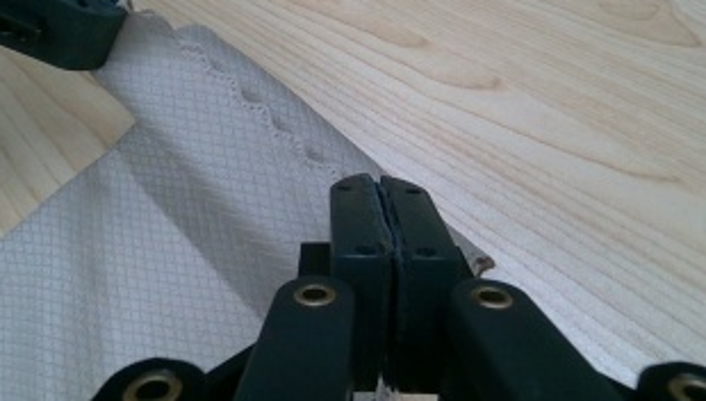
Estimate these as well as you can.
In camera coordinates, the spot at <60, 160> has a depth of 0.175 metres.
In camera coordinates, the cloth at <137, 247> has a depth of 0.155 metres.
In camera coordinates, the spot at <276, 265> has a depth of 0.124 metres.
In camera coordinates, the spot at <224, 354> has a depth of 0.136 metres.
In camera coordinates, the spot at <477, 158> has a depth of 0.166 metres.
